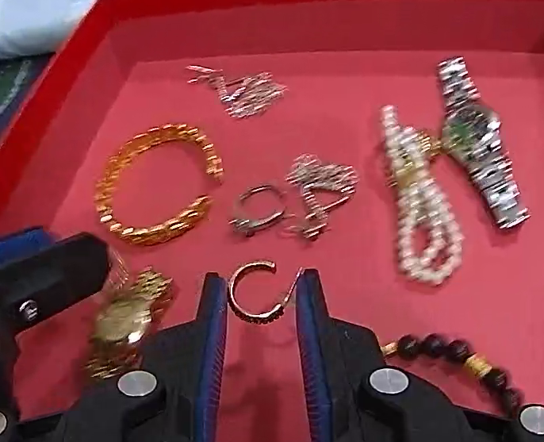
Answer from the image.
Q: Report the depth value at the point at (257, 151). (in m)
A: 0.208 meters.
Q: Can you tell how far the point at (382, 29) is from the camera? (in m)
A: 0.211 meters.
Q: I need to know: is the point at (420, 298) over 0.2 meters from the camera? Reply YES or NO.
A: NO.
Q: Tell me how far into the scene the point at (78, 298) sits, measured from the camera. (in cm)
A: 13.2 centimeters.
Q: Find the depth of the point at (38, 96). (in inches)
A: 7.8 inches.
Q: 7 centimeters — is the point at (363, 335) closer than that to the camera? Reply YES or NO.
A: NO.
